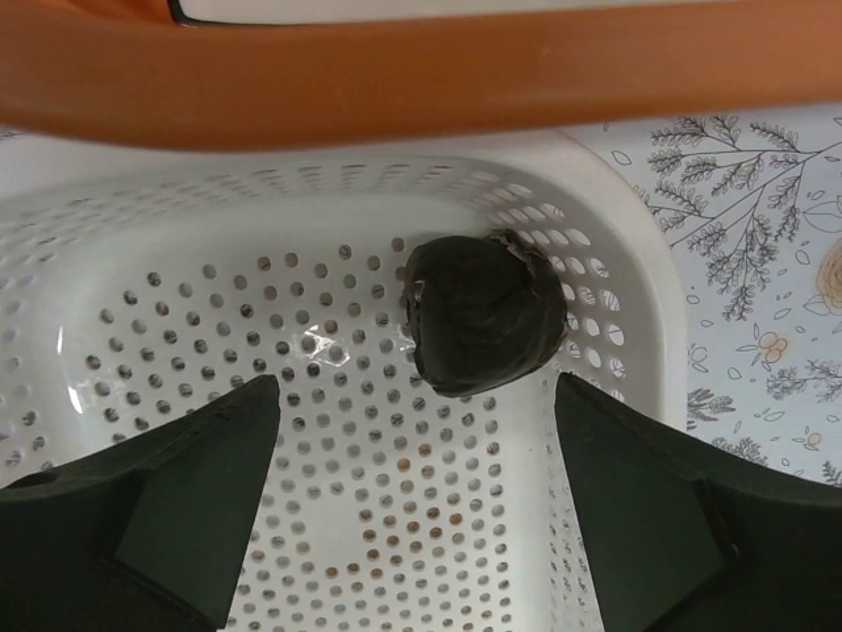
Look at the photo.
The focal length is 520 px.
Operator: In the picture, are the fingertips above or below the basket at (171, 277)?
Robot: Below
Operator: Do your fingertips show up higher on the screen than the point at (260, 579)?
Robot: Yes
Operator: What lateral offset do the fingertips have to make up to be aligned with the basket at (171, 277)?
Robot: Left 9.5 cm
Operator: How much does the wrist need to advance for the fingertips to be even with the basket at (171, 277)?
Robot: Approximately 5.9 cm
